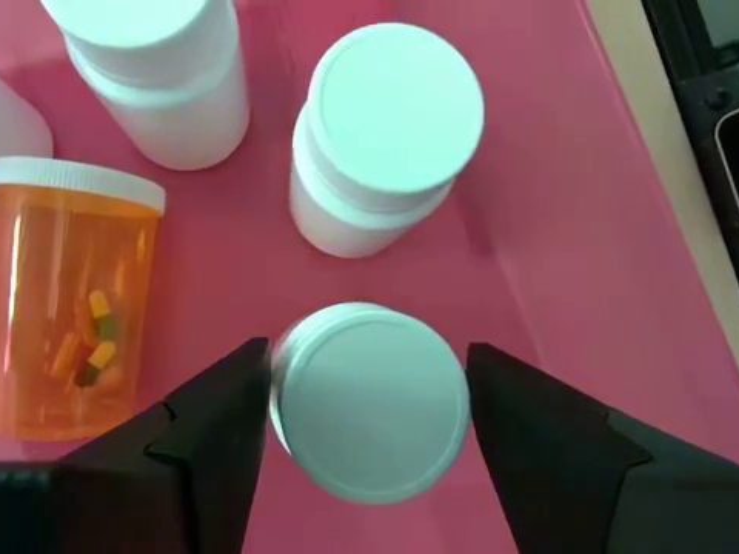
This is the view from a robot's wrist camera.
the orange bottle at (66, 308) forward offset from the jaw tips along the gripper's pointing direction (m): 0.019
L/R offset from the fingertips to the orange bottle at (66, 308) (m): 0.077 to the left
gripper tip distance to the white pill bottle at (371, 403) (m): 0.018
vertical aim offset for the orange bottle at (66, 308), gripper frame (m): 0.006 up
